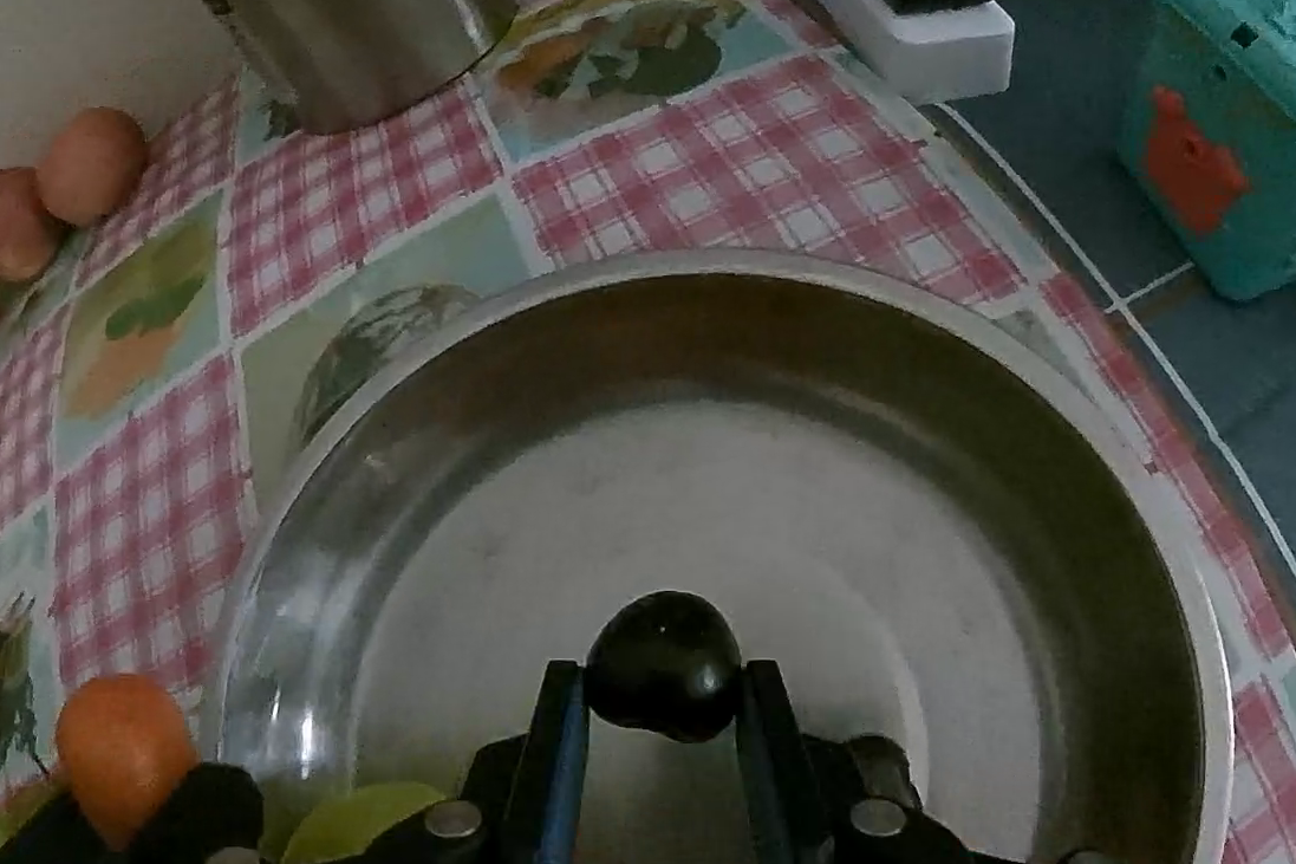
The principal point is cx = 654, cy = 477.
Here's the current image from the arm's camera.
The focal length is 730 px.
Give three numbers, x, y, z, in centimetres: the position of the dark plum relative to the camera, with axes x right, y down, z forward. (0.2, 2.7, 11.0)
